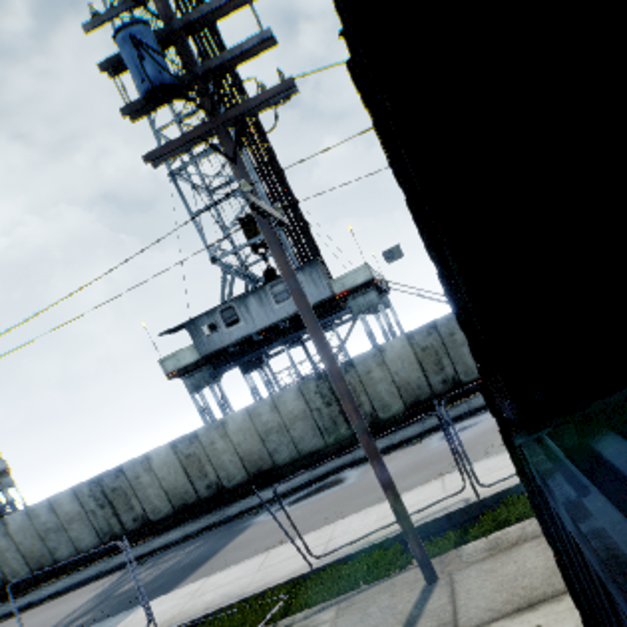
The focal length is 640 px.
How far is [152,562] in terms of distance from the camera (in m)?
22.8

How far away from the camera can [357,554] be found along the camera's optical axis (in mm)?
12426

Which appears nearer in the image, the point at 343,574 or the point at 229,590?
the point at 343,574

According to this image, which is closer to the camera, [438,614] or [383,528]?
[438,614]

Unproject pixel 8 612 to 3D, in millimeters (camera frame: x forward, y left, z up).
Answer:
(25466, 12220, -12108)

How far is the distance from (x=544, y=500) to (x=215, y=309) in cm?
2829

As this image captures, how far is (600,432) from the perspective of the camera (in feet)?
9.83

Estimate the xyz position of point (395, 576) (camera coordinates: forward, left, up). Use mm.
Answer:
(10113, -1363, -4459)

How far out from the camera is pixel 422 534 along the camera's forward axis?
40.0 ft

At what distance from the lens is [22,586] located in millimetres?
28596

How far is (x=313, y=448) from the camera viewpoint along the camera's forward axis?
2634 centimetres

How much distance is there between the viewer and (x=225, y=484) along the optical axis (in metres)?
27.0

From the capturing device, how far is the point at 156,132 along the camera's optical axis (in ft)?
116

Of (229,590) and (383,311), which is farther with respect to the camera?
(383,311)

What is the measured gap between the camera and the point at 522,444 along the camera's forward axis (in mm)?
3022

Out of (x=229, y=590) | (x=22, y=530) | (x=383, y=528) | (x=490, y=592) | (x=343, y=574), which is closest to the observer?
(x=490, y=592)

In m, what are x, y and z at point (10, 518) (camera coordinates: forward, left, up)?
(28.69, 13.25, -9.22)

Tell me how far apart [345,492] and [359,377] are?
7.34m

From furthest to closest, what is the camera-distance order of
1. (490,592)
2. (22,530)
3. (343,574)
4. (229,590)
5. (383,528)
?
(22,530), (229,590), (383,528), (343,574), (490,592)

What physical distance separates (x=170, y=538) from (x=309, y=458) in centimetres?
637

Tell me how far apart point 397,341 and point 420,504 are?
12611 mm

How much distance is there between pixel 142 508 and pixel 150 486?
1082 mm

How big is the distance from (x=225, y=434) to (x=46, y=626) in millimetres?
9697
